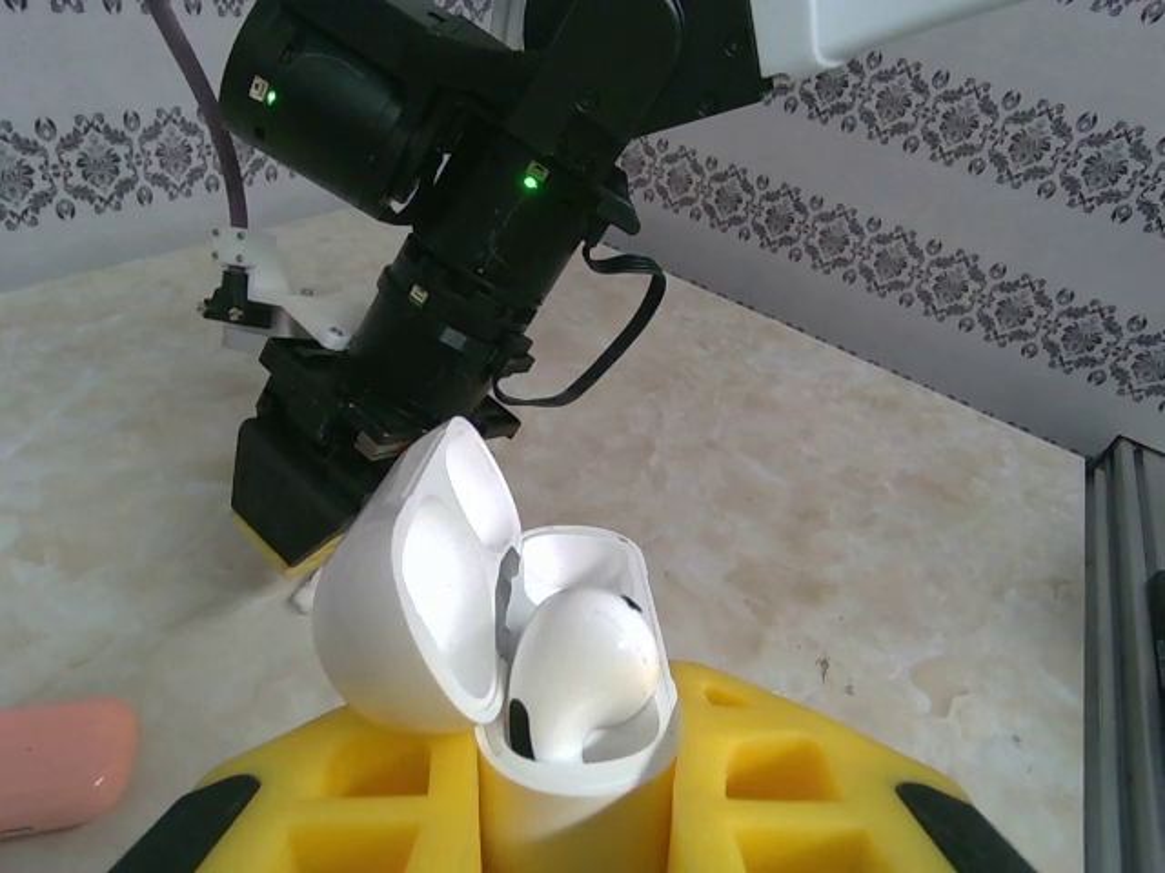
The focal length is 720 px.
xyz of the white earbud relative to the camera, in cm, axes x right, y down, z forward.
0.2, 2.2, 7.0

